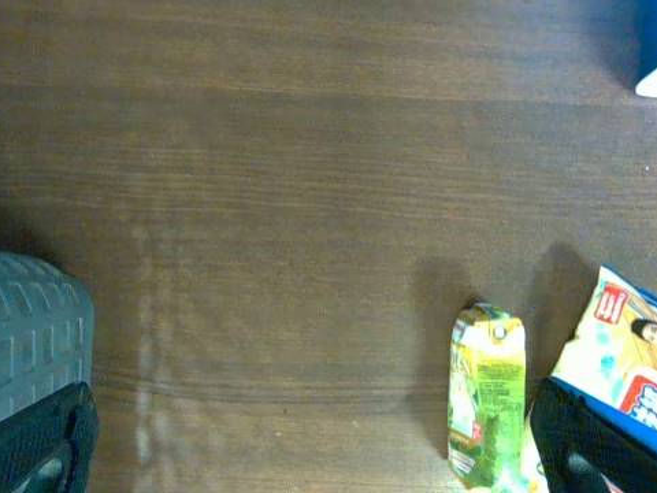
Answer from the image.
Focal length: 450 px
measured depth of point (393,375) - 15 in
less depth (point (45,467) vs point (444,443)) - point (45,467)
point (65,443) camera depth - 3 in
point (586,156) depth (from camera) - 16 in
distance camera to point (586,364) - 15 in
